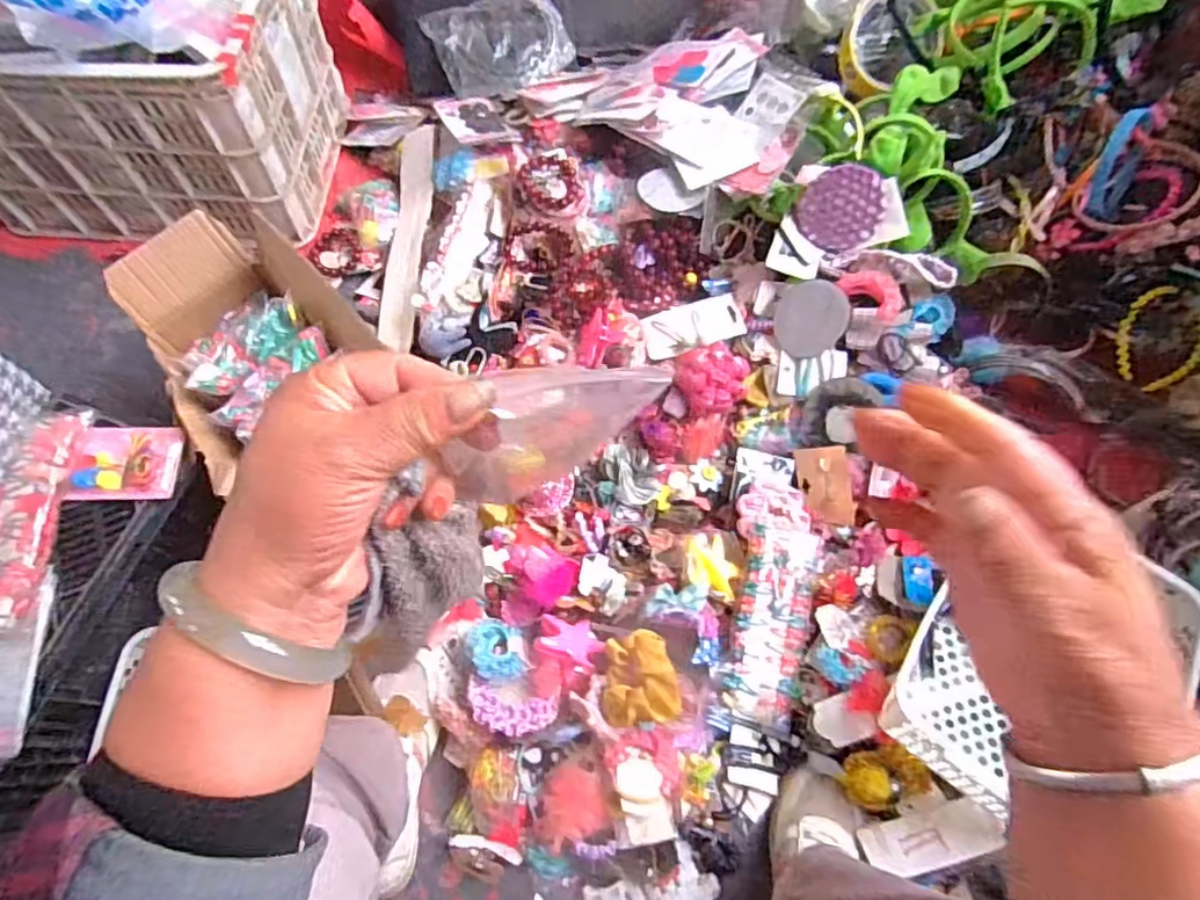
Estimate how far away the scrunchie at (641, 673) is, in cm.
70.0
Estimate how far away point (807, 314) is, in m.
0.82
